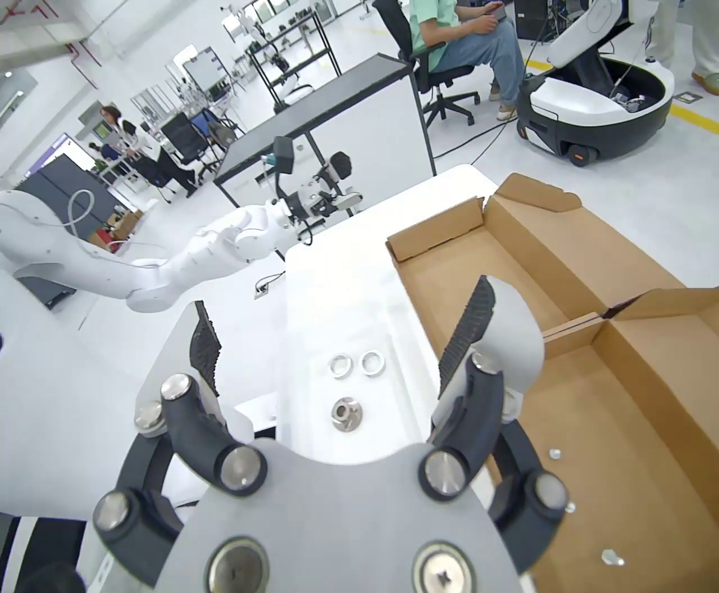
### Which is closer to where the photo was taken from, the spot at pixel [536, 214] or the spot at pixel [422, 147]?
The spot at pixel [536, 214] is closer to the camera.

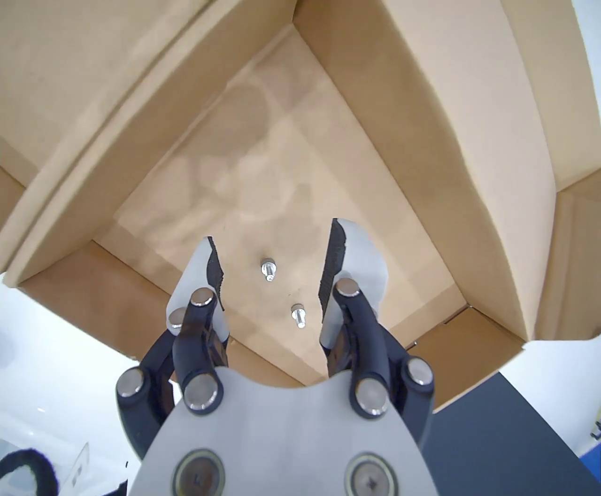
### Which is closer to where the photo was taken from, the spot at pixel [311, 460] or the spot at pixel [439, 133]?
The spot at pixel [311, 460] is closer to the camera.

